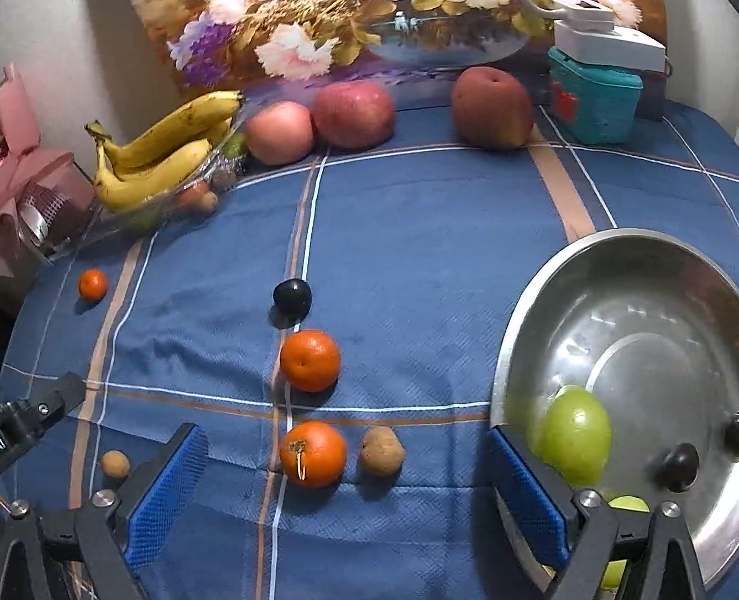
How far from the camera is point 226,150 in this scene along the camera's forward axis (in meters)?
0.305

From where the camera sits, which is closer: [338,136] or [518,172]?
[518,172]

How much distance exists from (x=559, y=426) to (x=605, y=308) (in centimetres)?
9.6

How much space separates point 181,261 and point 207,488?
8.38 inches

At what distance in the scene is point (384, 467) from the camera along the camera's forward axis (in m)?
0.155

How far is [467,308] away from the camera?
0.669ft

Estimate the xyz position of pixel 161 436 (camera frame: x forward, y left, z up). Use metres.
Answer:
(0.206, 0.157, -0.101)

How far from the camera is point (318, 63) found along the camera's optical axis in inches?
11.58

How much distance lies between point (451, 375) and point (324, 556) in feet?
0.420

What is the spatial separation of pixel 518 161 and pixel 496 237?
3.65 inches

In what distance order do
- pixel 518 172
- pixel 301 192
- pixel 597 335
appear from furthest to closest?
pixel 301 192
pixel 518 172
pixel 597 335

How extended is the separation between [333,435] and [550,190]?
0.772ft

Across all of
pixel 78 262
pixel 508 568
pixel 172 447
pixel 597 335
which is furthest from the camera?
pixel 78 262

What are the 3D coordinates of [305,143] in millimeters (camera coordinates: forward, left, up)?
(306, 60, 156)

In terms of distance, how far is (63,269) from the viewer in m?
0.387

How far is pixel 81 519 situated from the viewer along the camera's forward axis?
44 mm

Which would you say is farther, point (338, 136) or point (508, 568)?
point (338, 136)

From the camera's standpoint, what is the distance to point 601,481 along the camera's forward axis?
137 mm

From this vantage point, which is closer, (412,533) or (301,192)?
(412,533)

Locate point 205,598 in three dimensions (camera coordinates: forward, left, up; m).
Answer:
(0.139, 0.106, -0.197)

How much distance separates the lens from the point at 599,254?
17.6 centimetres

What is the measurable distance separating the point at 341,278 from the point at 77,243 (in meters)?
0.510

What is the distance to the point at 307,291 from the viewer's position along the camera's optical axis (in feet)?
0.742
